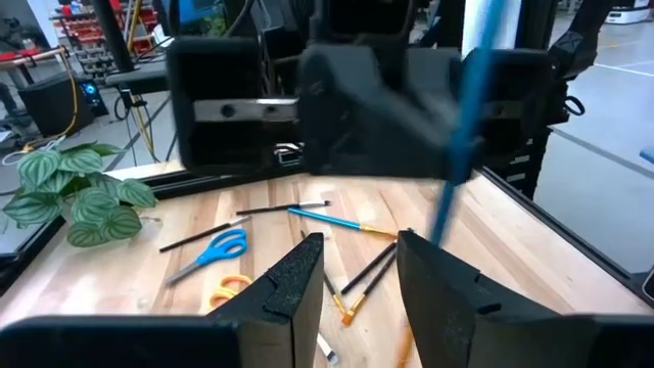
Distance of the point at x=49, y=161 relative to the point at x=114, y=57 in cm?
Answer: Approximately 67.0 cm
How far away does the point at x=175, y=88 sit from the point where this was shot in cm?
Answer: Approximately 13.9 cm
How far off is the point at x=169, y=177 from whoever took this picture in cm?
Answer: Approximately 64.6 cm
